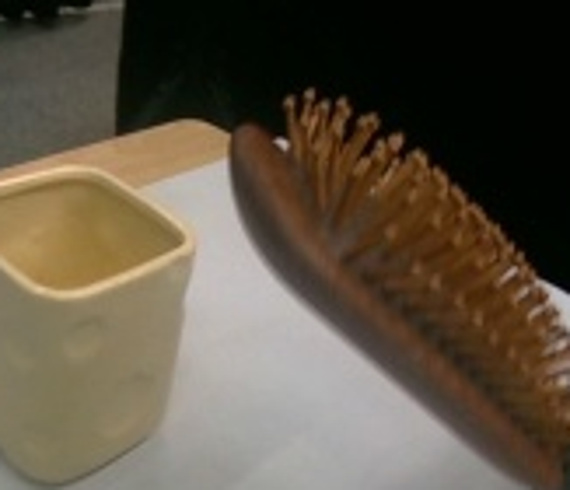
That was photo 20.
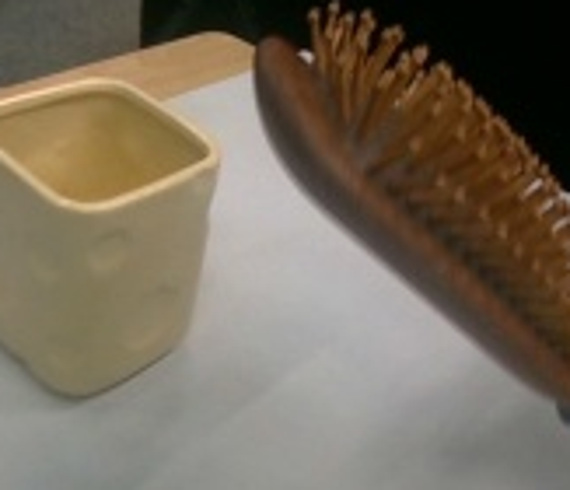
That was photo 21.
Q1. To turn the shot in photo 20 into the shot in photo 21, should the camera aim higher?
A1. No

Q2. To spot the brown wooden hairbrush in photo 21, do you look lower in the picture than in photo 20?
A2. No

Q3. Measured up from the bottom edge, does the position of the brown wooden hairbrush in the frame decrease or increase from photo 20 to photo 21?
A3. Increase

